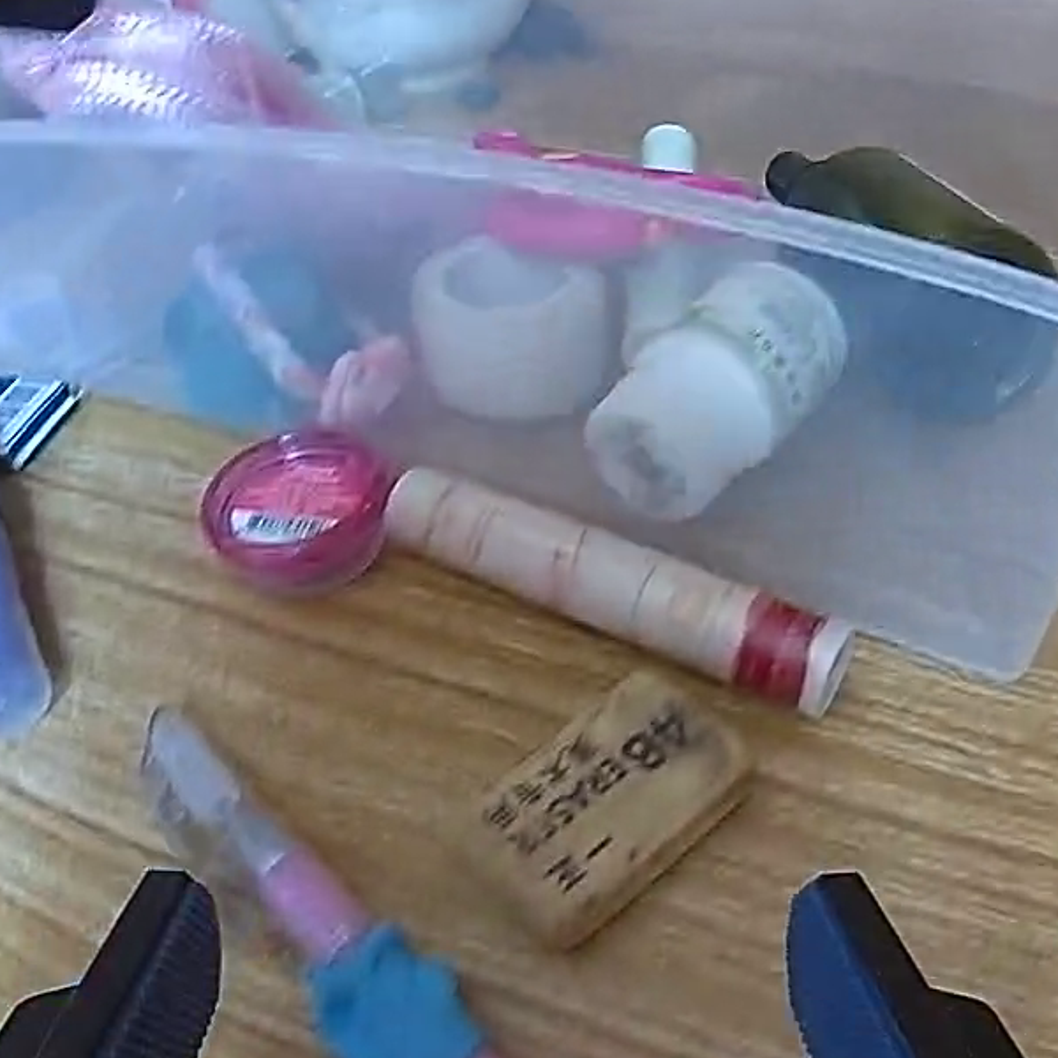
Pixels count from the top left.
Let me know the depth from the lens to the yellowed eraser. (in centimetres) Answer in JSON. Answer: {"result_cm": 14.6}
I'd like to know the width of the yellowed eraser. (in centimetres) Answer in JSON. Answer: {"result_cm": 2.4}
